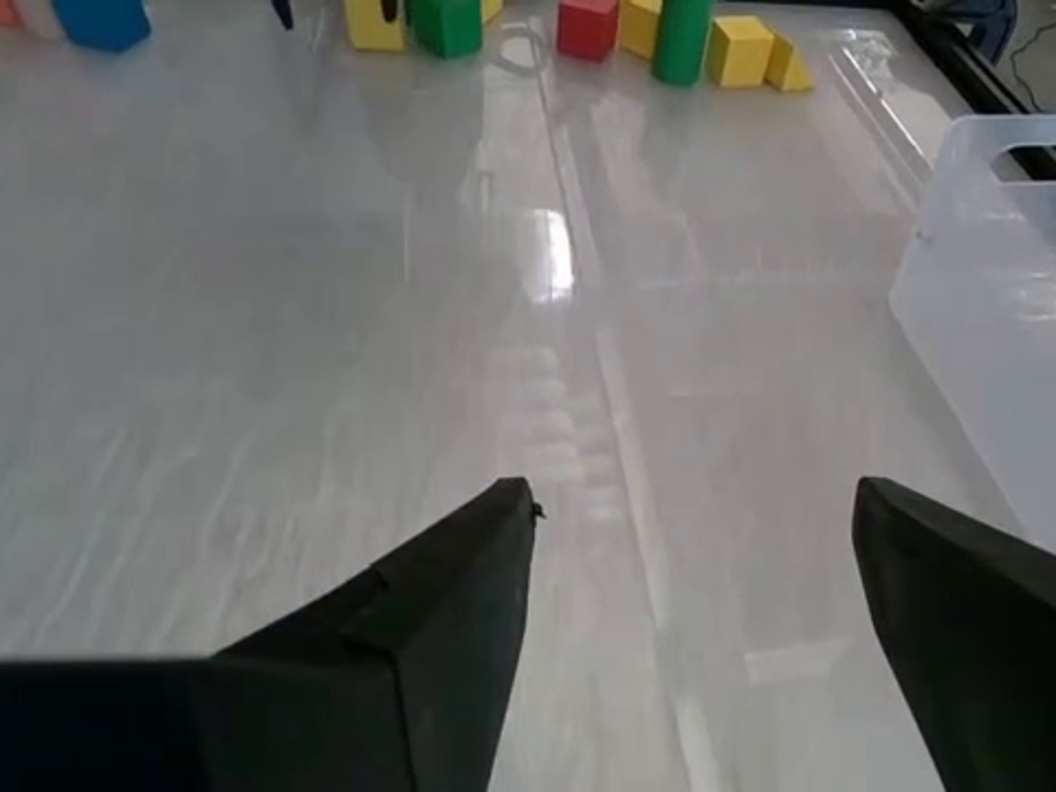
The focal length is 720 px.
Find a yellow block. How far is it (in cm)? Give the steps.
Pixel: (740, 36)
Endpoints: (709, 51), (771, 51)
Size in the image = 771 - 709 = 62 px
Real size ≈ 3.9 cm
Distance from the camera = focal length × real size / size in the image = 720 × 3.9 / 62 = 45.3 cm
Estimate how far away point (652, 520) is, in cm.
25.1
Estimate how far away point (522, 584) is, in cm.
9.7
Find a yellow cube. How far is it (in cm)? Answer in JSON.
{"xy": [379, 40], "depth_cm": 43.6}
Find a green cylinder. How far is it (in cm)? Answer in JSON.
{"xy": [680, 40], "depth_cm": 42.9}
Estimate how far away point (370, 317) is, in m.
0.30
